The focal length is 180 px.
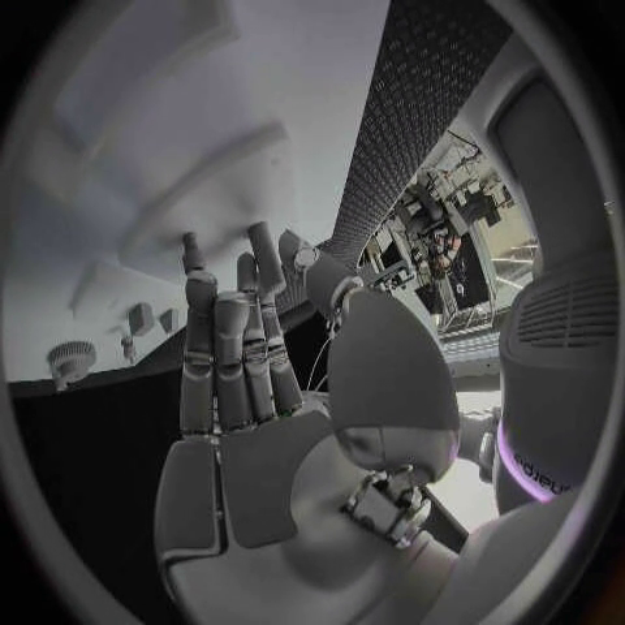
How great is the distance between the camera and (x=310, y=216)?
0.527 ft

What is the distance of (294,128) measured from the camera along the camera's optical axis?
71 mm

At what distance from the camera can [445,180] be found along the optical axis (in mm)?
1566

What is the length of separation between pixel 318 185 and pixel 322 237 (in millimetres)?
98

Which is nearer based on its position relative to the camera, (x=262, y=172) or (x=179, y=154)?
(x=179, y=154)

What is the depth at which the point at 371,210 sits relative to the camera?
0.221m

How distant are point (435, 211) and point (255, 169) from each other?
2.455m

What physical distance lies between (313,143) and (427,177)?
8.439ft

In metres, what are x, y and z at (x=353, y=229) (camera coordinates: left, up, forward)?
(-0.070, 0.102, 0.256)

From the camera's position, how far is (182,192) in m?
0.066

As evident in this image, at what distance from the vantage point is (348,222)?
22.4 cm

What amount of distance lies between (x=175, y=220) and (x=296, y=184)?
0.262 feet

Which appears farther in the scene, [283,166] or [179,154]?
[283,166]

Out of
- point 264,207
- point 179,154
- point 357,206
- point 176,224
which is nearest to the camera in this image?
point 179,154

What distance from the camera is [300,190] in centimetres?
11.8

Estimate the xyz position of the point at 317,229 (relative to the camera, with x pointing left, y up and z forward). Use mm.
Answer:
(-10, 76, 193)

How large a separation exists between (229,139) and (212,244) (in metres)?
0.066

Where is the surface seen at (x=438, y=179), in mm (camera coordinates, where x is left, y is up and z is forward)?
(-1660, 1359, 1626)

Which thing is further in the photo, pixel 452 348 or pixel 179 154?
pixel 452 348

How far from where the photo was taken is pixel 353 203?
0.185m

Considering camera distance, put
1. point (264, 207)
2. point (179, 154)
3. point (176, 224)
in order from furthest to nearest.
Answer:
1. point (264, 207)
2. point (176, 224)
3. point (179, 154)

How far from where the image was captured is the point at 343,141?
3.63 inches

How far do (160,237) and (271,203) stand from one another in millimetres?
74
